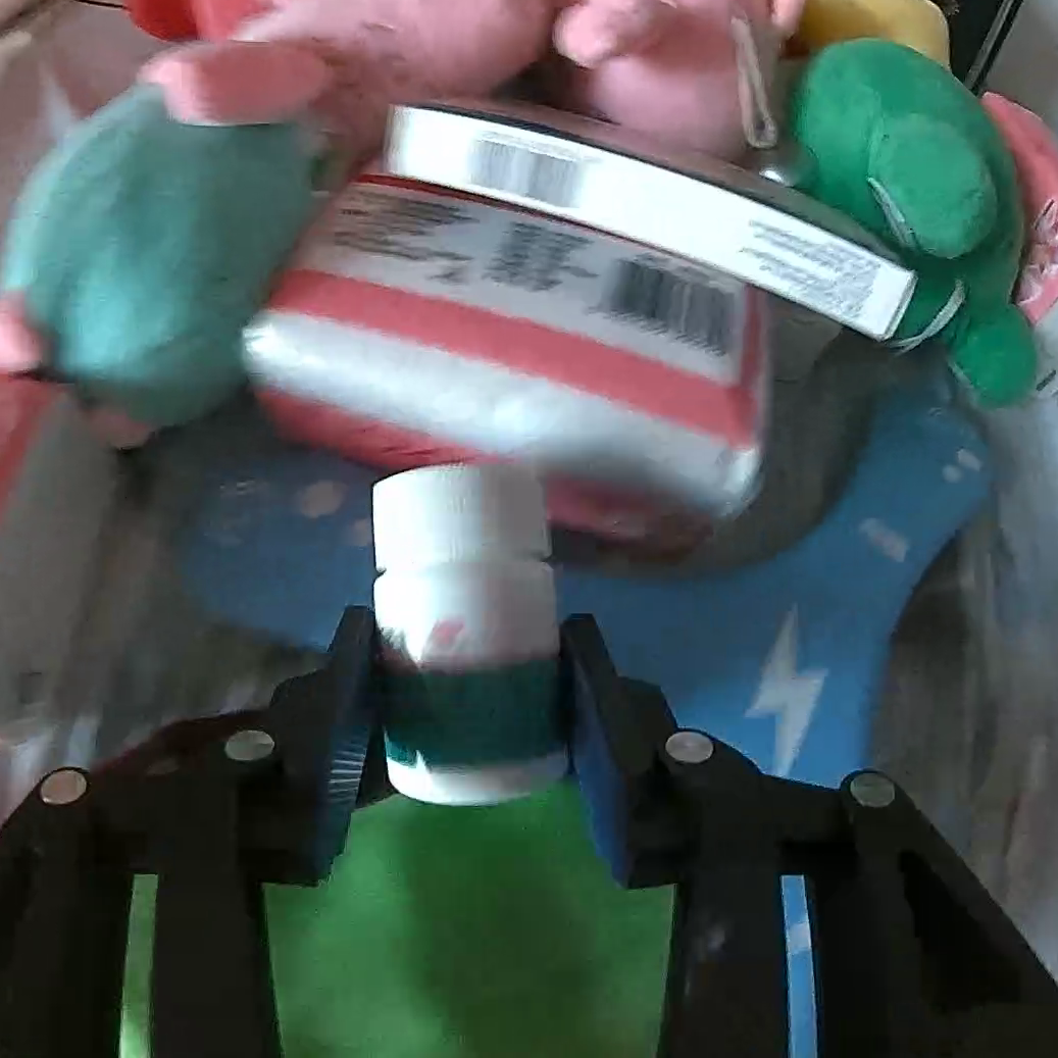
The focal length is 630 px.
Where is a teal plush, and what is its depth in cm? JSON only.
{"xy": [150, 232], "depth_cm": 11.9}
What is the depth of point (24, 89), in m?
0.282
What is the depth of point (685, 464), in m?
0.123
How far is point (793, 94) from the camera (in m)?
0.154
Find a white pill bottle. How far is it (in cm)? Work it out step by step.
Pixel: (473, 715)
Edge pixels: (383, 642), (557, 627)
Apparent size = √((557 − 383)² + (642 − 627)²) = 175 px
True size ≈ 2.9 cm
Distance = focal length × true size ÷ apparent size = 630 × 2.9 ÷ 175 = 10.4 cm
